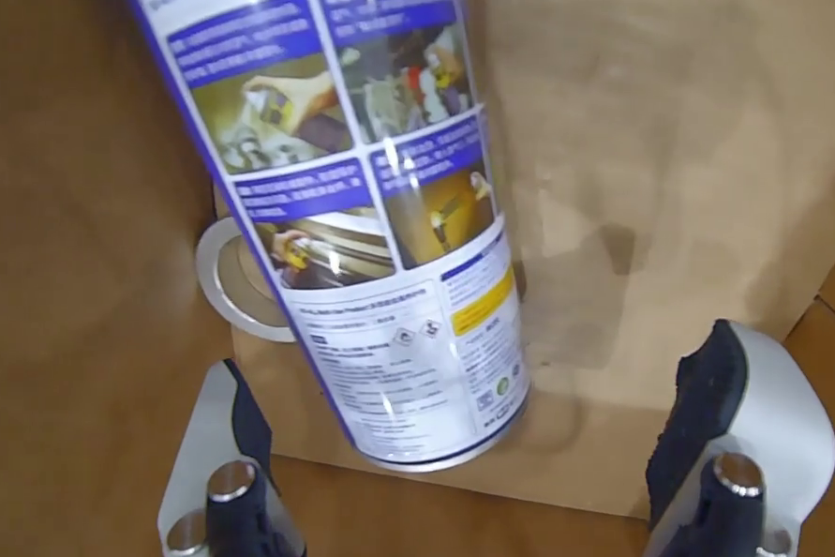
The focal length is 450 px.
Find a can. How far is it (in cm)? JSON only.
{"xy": [354, 164], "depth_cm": 8.2}
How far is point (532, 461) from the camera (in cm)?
22.0
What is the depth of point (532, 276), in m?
0.162
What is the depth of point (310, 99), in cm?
7.5
